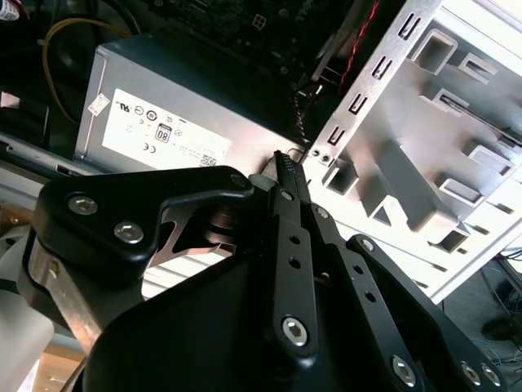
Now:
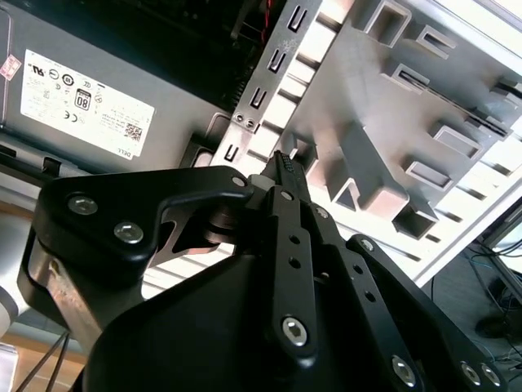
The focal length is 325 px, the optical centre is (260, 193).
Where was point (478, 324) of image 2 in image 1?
[484, 326]
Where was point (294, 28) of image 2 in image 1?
[378, 76]
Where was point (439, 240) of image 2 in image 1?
[466, 252]
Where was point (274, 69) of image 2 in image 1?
[354, 111]
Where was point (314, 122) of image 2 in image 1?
[353, 141]
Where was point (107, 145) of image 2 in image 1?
hidden
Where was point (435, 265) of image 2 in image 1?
[461, 275]
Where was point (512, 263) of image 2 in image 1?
[519, 266]
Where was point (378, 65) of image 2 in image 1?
[418, 88]
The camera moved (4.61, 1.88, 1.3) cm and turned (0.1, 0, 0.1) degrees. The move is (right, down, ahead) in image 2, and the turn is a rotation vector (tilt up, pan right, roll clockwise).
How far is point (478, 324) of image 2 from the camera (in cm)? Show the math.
Same point in image 1: (484, 326)
Lens distortion: small
With the camera's turn undone = (484, 326) rotated by (-0.1, 0, -0.1) degrees = (484, 326)
Parallax in x = 484 - 478 = 6 px, too small to triangulate
Estimated depth ≈ 174.7 cm
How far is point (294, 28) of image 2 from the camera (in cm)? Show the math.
Same point in image 1: (378, 76)
Lens distortion: small
With the camera's turn undone = (378, 76) rotated by (-0.1, 0, -0.1) degrees = (378, 76)
Parallax in x = 378 - 294 = 84 px
Pixels from centre = 378 - 260 = 118 px
Depth = (focal length · move right - pixels from centre · move ahead) / parallax = (325 · 4.61 - 118 · 1.3) / 84 = (1498.25 - 153.4) / 84 = 1344.85 / 84 = 16.0 cm
